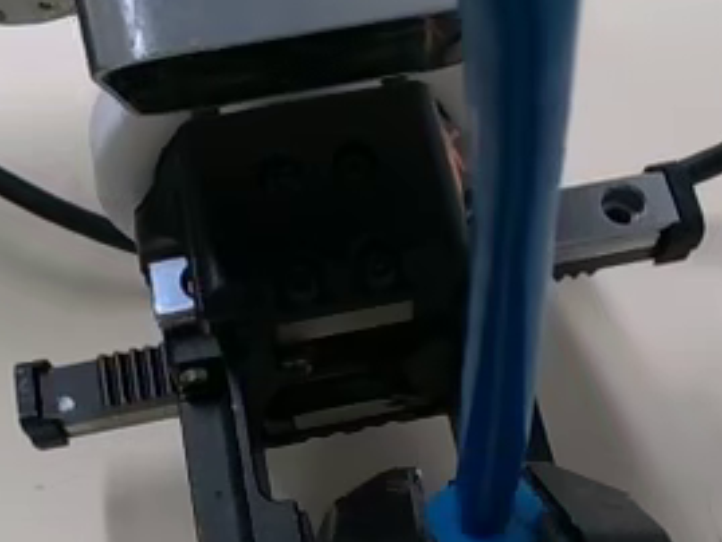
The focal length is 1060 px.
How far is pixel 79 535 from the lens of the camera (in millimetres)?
191

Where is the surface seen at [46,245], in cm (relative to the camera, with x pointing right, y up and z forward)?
(-7.1, 0.5, 24.4)

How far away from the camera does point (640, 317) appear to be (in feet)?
0.720

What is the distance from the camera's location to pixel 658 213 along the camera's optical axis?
162 millimetres

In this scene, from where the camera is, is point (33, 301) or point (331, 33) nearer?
point (331, 33)

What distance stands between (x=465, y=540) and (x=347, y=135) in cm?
6.4

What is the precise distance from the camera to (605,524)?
0.253 feet

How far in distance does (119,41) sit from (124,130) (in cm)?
3.8

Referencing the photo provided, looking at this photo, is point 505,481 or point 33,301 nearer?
point 505,481

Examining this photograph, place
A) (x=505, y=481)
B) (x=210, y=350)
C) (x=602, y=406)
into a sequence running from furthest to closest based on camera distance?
(x=602, y=406)
(x=210, y=350)
(x=505, y=481)

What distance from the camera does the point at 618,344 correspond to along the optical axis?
8.46 inches

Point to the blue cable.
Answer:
(513, 165)

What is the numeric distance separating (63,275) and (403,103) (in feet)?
0.419

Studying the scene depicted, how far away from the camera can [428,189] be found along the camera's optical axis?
130 millimetres

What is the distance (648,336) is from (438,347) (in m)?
0.091

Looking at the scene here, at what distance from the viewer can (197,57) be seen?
10.1 cm

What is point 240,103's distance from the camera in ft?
0.391

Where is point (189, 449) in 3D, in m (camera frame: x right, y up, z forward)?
(-0.021, -0.022, 0.131)
